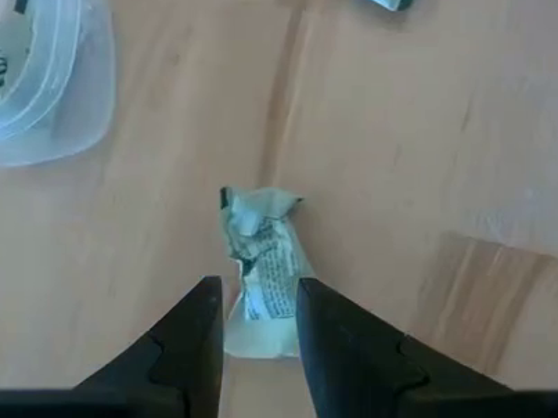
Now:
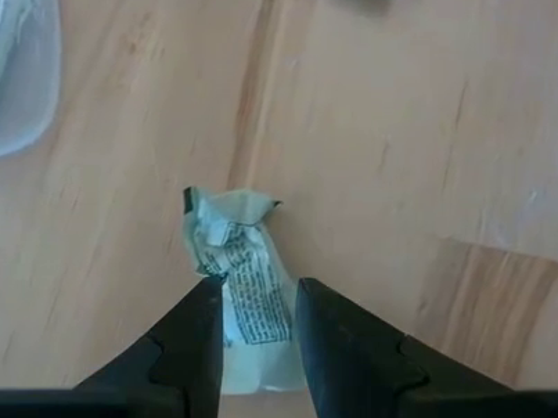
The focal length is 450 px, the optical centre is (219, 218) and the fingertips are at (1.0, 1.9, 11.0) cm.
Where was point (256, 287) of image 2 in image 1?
[280, 271]
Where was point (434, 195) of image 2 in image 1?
[438, 194]
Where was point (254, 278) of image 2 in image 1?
[278, 264]
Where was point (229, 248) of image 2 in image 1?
[258, 238]
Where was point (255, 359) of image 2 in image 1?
[278, 331]
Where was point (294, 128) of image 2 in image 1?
[317, 132]
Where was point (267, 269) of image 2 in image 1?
[290, 256]
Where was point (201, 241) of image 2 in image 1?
[234, 231]
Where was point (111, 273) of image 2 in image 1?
[159, 257]
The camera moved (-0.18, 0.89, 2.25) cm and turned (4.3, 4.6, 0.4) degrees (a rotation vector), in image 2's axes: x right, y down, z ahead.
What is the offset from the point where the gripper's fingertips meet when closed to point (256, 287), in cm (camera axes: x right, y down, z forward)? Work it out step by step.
Same point in image 1: (280, 271)
Lens distortion: small
Corrected for the turn = (280, 271) rotated by (-4.3, -4.6, -0.4) degrees = (244, 305)
Parallax in y = 305 - 287 = 18 px
Pixels from centre = 305 - 218 = 87 px
Depth = (focal length × move down - pixels from centre × move ahead) / parallax = (450 × 0.89 - 87 × 2.25) / 18 = (400.5 - 195.75) / 18 = 204.75 / 18 = 11.4 cm
Right of the camera = (x - centre x) × depth / focal length = (256 - 219) × 11.4 / 450 = 0.9 cm
Down from the camera = (y - centre y) × depth / focal length = (287 - 218) × 11.4 / 450 = 1.7 cm
From the fingertips = (right, down, depth) - fingertips = (0.9, 1.7, 11.4) - (1.0, 1.9, 11.0) = (-0.1, -0.2, 0.4) cm
Between the fingers? yes
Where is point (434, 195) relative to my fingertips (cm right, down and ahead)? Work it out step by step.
Same point in image 1: (438, 194)
Lens distortion: small
Corrected for the turn = (438, 194) rotated by (-4.3, -4.6, -0.4) degrees = (395, 227)
Parallax in x = 395 - 434 = -39 px
Pixels from centre = 395 - 219 = 176 px
Depth = (focal length × move right - pixels from centre × move ahead) / parallax = (450 × (-0.18) - 176 × 2.25) / (-39) = (-81 - 396) / (-39) = -477 / (-39) = 12.2 cm
Right of the camera = (x - centre x) × depth / focal length = (434 - 219) × 12.2 / 450 = 5.8 cm
Down from the camera = (y - centre y) × depth / focal length = (195 - 218) × 12.2 / 450 = -0.6 cm
From the fingertips = (right, down, depth) - fingertips = (5.8, -0.6, 12.2) - (1.0, 1.9, 11.0) = (4.8, -2.5, 1.2) cm
Between the fingers? no
